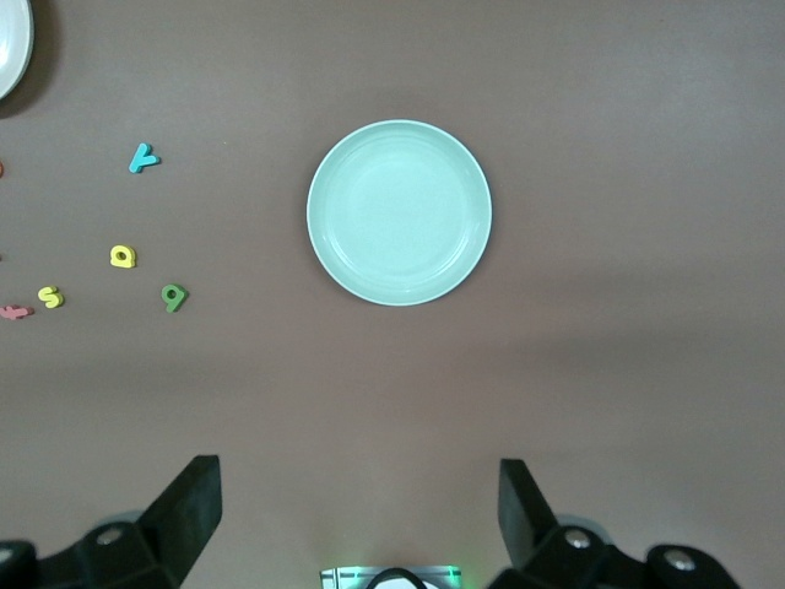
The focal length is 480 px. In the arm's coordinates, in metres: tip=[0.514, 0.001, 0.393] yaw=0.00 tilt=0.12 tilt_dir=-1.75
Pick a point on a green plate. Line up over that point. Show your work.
Green plate: at (399, 196)
Going straight down, the gripper lands at: (390, 269)
Error right in the picture ≈ 0.012 m
Error up in the picture ≈ 0.082 m
Picture right, in the arm's axes = (cos(yaw), sin(yaw)) = (cos(0.00), sin(0.00)) = (1.000, 0.000)
Picture up, in the arm's axes = (-sin(yaw), cos(yaw)) = (0.000, 1.000)
Move = error right × picture right + error up × picture up = 0.012 × (1.000, 0.000) + 0.082 × (0.000, 1.000) = (0.012, 0.082) m
New position = tip + move = (0.514, 0.001) + (0.012, 0.082) = (0.526, 0.083) m
Distance to move = √(0.012² + 0.082²) = 0.083 m
Lined up before moving (within 0.02 m)? 0.083 ≥ 0.02, so no
